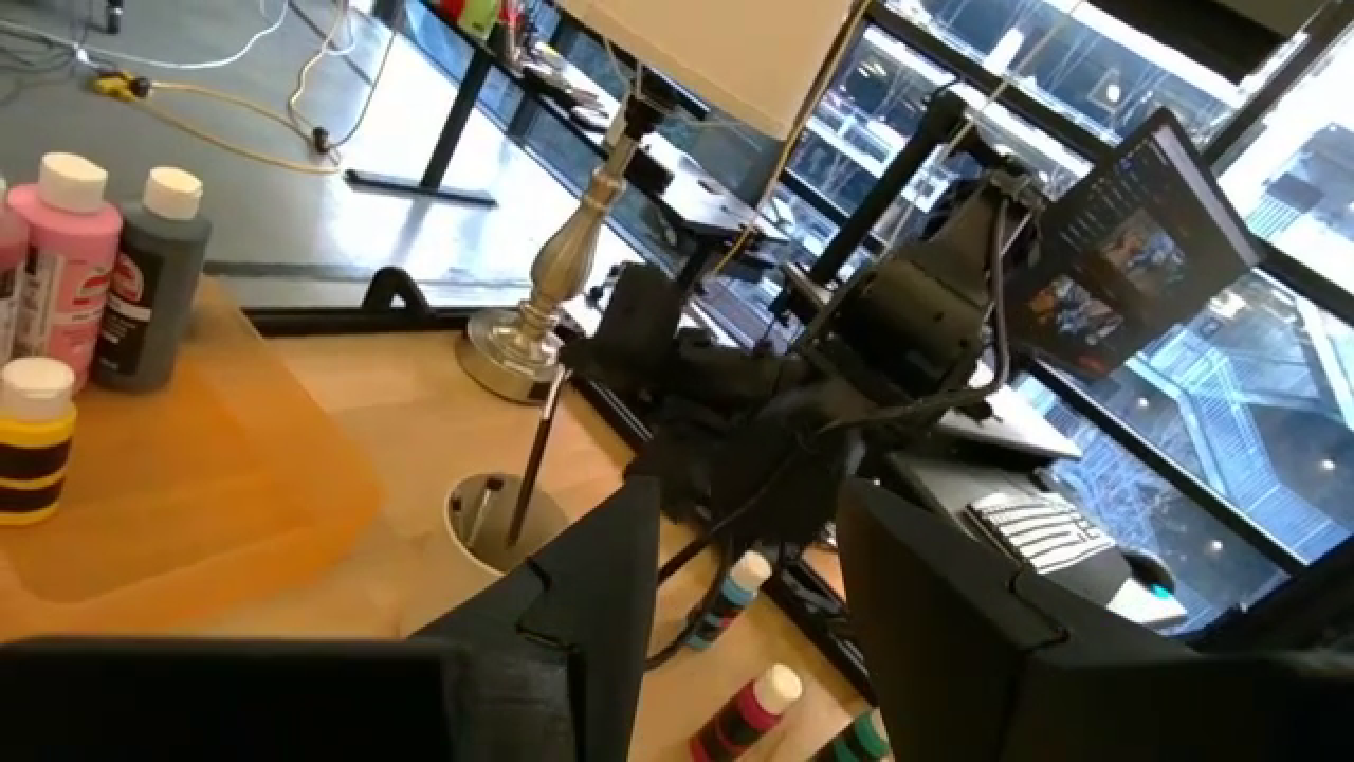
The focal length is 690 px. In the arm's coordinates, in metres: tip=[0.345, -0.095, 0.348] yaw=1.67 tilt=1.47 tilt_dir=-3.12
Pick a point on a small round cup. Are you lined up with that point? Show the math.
Small round cup: pixel (483, 515)
Where the gripper would land, going straight down: below the image
Offset right in the image ≈ 0.004 m
Offset up in the image ≈ 0.266 m
Image right, in the arm's axes = (cos(yaw), sin(yaw)) = (cos(1.67), sin(1.67)) = (-0.099, 0.995)
Image up, in the arm's axes = (-sin(yaw), cos(yaw)) = (-0.995, -0.099)
Move = offset right * image right + offset up * image up = 0.004 * (-0.099, 0.995) + 0.266 * (-0.995, -0.099) = (-0.265, -0.022) m
Target = tip + move = (0.345, -0.095) + (-0.265, -0.022) = (0.080, -0.117) m
Length of the move = sqrt((-0.265)^2 + (-0.022)^2) = 0.266 m
Lined up (within 0.02 m)? 0.266 >= 0.02, so no
